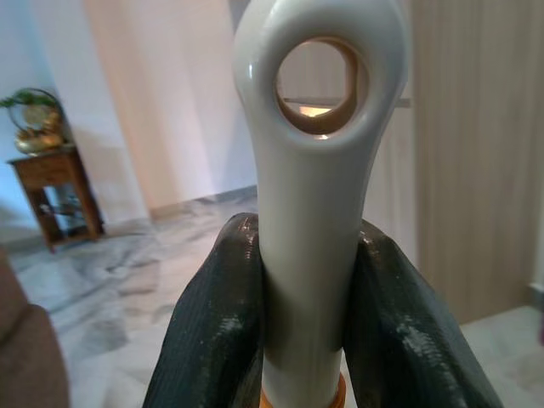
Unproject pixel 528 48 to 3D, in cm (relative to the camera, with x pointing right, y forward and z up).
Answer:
(64.0, 87.6, 38.9)

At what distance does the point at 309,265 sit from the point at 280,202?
0.045ft

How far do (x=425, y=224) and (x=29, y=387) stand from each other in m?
1.075

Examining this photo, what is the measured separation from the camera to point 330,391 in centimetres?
9.4

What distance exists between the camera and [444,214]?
0.961 m

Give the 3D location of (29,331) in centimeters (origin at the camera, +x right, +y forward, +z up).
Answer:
(-60.3, 84.4, -31.5)

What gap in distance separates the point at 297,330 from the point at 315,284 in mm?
13

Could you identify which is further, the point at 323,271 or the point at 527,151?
the point at 527,151

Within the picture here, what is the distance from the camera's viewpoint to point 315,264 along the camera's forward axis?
2.60 inches

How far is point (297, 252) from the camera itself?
6.5 centimetres

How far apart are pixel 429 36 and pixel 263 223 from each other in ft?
3.045

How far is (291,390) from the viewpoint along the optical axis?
0.086m

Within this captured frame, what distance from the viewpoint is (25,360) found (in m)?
0.821

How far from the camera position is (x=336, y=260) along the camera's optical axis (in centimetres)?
6.7

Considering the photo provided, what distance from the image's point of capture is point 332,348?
0.264 feet

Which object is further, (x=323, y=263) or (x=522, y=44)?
(x=522, y=44)

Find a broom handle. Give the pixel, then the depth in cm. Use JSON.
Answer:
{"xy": [305, 212], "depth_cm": 6.1}
